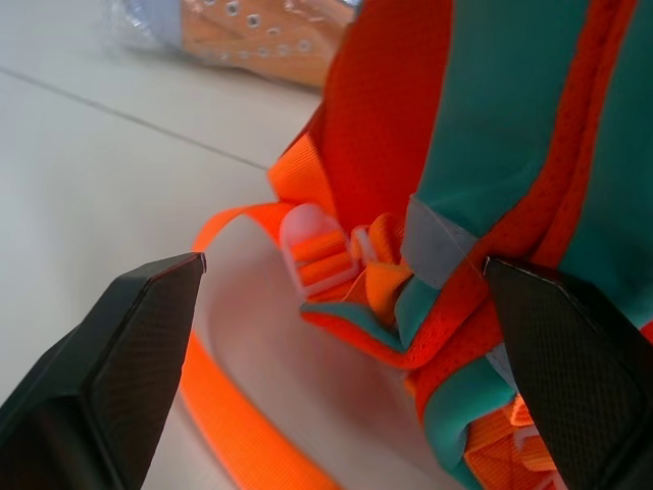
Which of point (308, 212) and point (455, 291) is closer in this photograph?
point (455, 291)

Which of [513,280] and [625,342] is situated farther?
[513,280]

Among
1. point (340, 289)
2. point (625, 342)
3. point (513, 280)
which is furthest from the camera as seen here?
point (340, 289)

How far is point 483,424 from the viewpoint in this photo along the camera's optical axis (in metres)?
0.111

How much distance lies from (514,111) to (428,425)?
88 millimetres

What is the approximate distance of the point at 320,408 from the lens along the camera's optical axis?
156mm

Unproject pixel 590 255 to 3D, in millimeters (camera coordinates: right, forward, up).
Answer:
(54, 79, -2)

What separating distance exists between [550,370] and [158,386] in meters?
0.071

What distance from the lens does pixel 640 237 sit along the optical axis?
71mm

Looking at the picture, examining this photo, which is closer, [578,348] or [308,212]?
[578,348]

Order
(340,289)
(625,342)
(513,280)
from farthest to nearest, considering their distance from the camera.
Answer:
(340,289)
(513,280)
(625,342)

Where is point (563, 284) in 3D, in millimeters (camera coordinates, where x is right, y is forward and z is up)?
(44, 73, -7)

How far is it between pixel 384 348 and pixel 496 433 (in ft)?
0.124

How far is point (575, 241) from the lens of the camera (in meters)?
0.081

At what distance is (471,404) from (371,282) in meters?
0.046

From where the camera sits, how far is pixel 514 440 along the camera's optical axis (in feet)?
0.352

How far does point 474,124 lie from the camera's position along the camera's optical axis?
0.093 meters

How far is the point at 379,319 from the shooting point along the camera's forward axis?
5.18 inches

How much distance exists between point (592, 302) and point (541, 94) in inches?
1.68

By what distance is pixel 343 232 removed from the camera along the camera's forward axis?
0.173 meters

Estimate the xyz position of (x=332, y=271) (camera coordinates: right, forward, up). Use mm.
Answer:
(5, 167, -11)

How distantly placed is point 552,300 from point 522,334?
0.49 inches

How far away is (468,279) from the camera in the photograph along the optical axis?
100mm
